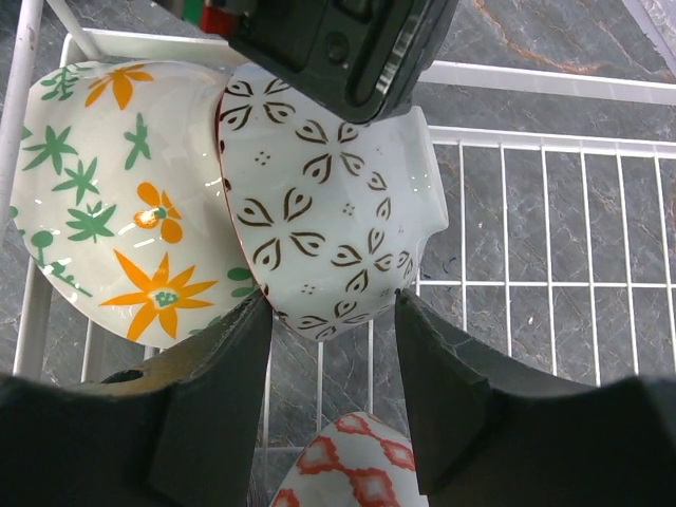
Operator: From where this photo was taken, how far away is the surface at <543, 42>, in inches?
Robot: About 12.4 in.
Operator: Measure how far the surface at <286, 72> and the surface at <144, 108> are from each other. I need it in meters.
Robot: They're about 0.079 m apart.
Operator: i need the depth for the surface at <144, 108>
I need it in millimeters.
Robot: 126 mm or so.
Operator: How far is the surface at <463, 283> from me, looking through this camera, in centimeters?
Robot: I'd estimate 27.2 cm.
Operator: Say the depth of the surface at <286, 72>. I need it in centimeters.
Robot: The surface at <286, 72> sits about 6.8 cm away.
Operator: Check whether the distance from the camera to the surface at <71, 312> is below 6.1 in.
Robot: No.
